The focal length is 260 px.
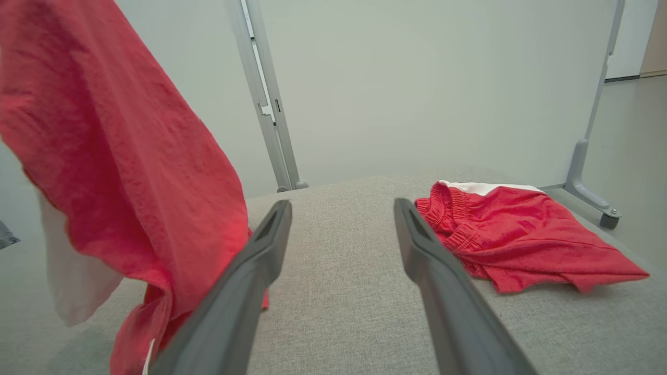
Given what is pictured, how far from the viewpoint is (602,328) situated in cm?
19.2

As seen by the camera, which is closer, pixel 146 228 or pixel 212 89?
pixel 146 228

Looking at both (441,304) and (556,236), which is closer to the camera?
(441,304)

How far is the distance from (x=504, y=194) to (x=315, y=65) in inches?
22.26

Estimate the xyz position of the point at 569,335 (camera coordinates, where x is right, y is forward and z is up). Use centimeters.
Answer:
(18.8, 19.1, -11.7)

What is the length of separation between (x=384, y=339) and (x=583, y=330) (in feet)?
0.525

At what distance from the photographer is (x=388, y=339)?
0.687ft

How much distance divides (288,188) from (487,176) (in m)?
0.569

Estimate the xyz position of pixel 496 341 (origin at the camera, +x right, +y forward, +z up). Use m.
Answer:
(0.036, 0.054, -0.033)

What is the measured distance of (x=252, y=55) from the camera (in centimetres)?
66.7

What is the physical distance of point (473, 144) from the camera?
80.6 centimetres

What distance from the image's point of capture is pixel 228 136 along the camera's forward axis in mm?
750

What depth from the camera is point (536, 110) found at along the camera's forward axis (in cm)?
76.7

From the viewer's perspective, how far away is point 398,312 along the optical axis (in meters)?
0.228

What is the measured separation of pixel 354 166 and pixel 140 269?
69.6cm

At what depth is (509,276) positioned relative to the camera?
0.761 feet

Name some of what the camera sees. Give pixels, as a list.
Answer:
- hanging garment (130,171)

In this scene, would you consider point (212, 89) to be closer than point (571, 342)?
No
